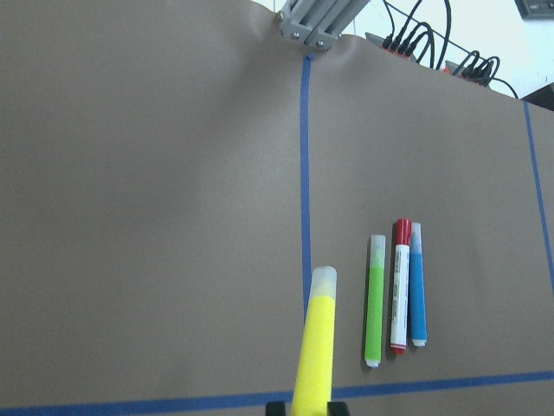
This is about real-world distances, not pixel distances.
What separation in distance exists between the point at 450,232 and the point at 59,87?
0.46m

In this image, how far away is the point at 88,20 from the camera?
0.37 m

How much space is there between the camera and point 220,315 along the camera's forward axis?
0.36 meters

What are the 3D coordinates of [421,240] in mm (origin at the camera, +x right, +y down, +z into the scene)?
(174, 37, 482)

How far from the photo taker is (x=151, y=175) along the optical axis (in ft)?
1.19

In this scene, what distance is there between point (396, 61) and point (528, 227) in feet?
0.99

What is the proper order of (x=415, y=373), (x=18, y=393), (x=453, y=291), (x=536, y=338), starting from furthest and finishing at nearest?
(x=536, y=338)
(x=453, y=291)
(x=415, y=373)
(x=18, y=393)

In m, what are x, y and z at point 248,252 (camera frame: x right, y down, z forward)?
(-0.028, 0.041, 0.383)

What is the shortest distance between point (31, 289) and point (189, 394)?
149mm

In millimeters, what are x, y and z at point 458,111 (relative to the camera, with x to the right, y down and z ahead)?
(257, -139, 570)

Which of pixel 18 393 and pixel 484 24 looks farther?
pixel 484 24

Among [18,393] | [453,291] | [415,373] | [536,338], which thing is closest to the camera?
[18,393]

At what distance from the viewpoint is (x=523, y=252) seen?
0.56m

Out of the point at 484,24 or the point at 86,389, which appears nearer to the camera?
the point at 86,389

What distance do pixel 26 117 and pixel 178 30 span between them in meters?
0.17

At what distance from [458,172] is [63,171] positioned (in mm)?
468

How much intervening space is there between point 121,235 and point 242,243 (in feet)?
0.36

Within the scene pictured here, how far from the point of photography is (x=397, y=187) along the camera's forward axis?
486 mm

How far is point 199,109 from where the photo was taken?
398mm

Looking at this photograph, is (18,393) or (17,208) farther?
(17,208)

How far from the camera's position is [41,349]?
296 millimetres

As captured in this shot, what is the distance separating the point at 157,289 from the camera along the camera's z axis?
341mm

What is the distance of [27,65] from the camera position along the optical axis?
33.9 centimetres
